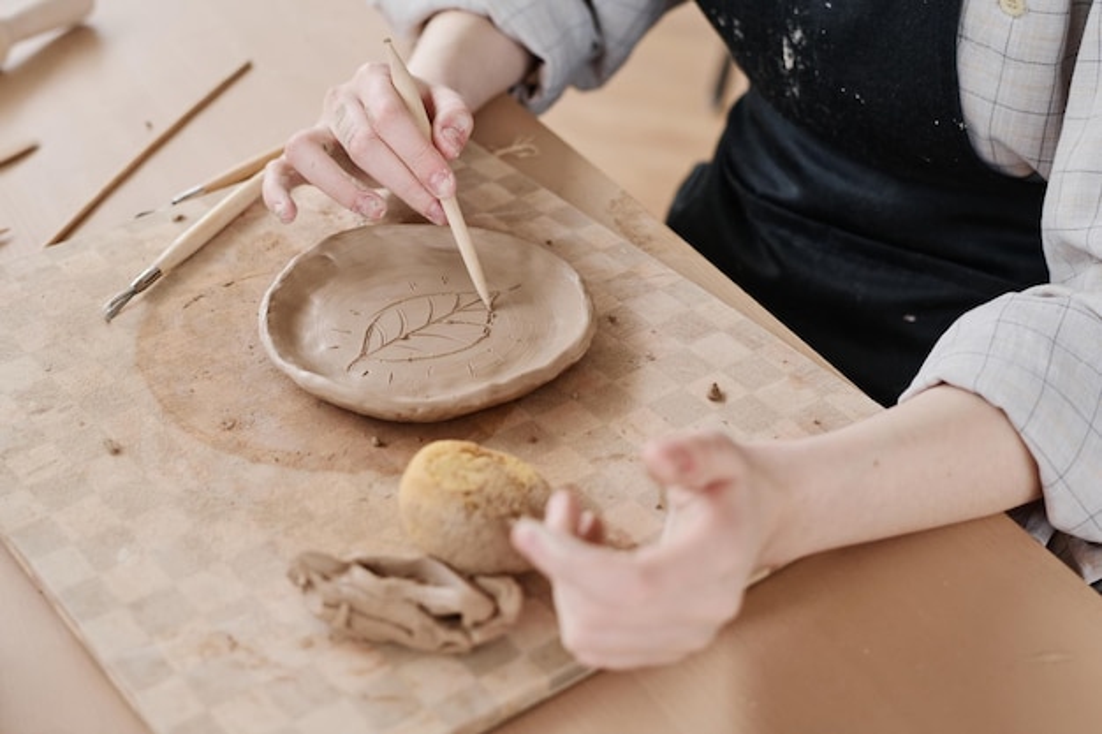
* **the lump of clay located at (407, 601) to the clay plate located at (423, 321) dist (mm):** 217
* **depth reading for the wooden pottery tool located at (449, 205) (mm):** 1043
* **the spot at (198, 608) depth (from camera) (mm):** 854
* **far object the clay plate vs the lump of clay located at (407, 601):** clay plate
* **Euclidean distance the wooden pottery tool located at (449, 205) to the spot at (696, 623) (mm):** 326
